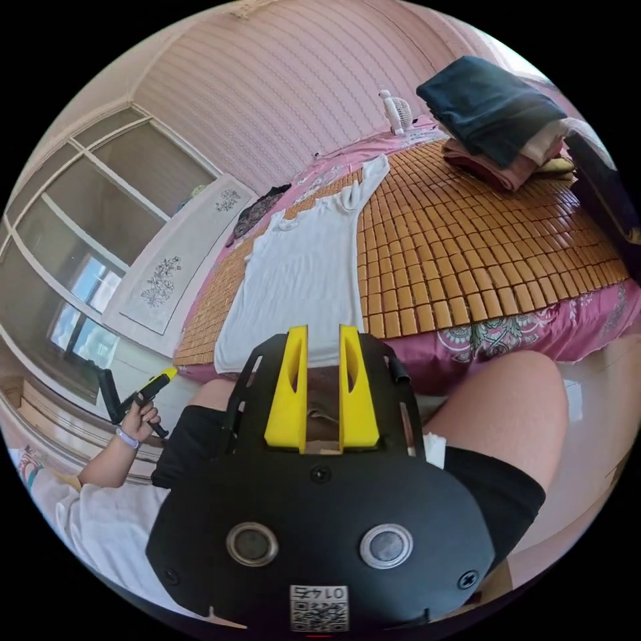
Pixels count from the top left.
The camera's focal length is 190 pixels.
Operator: Can you tell how far the point at (209, 232) is from the camera in inches? Digits only.
Robot: 49.9
Operator: What's the camera's distance to the point at (187, 226) in inches? Digits only.
Robot: 44.4
Operator: The point at (331, 260) is how far from the point at (427, 277) in inches? Digits only.
Robot: 8.5
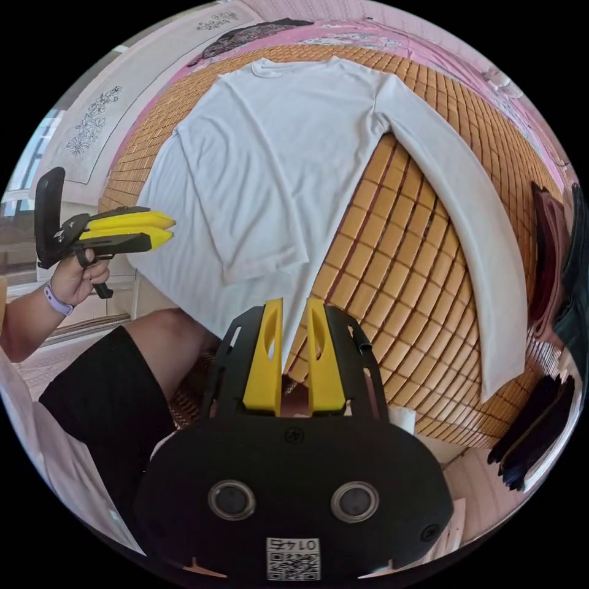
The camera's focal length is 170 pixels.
Operator: Can you tell how far the point at (315, 161) is from the camera in inches? Digits only.
Robot: 6.9
Operator: What's the camera's distance to the point at (329, 293) in inches? Digits only.
Robot: 7.5
Operator: The point at (435, 202) is how far from the point at (315, 161) in inches? Digits only.
Robot: 6.2
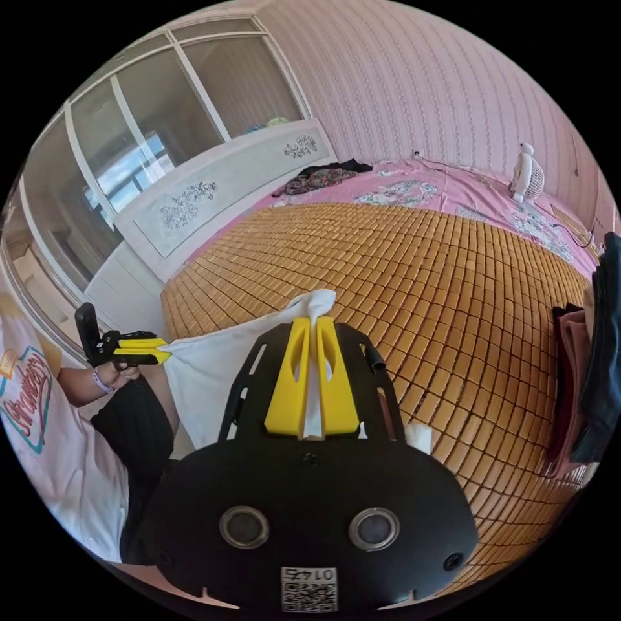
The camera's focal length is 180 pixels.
Operator: Can you tell how far the point at (228, 268) is from the camera in inches? Digits only.
Robot: 23.6
Operator: What's the camera's distance to the point at (263, 391) in inches? Digits only.
Robot: 2.7
Operator: The point at (244, 249) is how far from the point at (263, 391) in inches? Digits only.
Robot: 28.1
